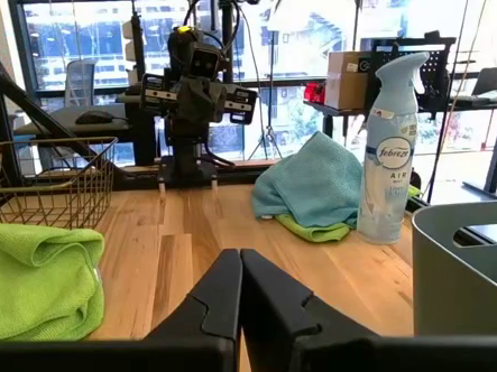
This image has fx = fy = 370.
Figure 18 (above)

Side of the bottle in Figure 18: right.
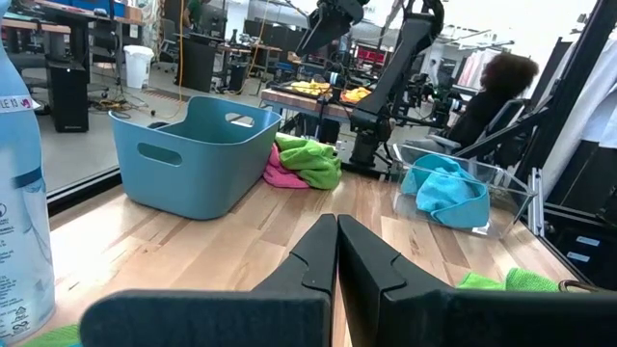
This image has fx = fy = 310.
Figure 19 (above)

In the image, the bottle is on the left.
